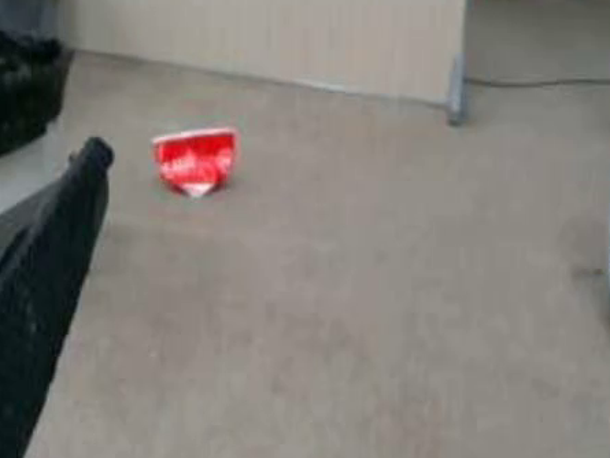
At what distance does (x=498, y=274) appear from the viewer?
3.668ft

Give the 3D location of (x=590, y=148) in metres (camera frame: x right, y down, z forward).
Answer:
(0.731, -0.153, 1.673)

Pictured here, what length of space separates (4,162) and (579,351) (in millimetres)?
814

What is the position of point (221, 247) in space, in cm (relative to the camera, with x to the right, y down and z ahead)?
(-13.7, 2.3, 113.9)

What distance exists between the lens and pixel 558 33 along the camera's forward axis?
2827 millimetres

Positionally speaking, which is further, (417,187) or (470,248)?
(417,187)

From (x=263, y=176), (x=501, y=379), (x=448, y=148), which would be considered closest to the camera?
(x=501, y=379)

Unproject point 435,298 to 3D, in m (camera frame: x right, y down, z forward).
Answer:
(0.205, 0.081, 1.049)

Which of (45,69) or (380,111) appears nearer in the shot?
(45,69)

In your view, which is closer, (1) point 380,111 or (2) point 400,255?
(2) point 400,255

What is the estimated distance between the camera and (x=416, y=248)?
1.182 meters

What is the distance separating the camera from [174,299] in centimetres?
100.8

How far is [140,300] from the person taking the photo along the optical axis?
0.996 m

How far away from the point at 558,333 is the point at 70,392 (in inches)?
26.69

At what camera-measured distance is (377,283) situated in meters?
1.078

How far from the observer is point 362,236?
1198 millimetres

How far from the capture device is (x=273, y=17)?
74.08 inches

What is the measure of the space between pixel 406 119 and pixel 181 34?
680mm

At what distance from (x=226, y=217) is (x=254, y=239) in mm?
80

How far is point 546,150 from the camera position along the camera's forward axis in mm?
1631

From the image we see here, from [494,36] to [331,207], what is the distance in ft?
5.426

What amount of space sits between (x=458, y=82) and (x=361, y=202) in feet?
1.956

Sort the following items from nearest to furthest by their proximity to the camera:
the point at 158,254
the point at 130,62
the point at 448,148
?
the point at 158,254, the point at 448,148, the point at 130,62
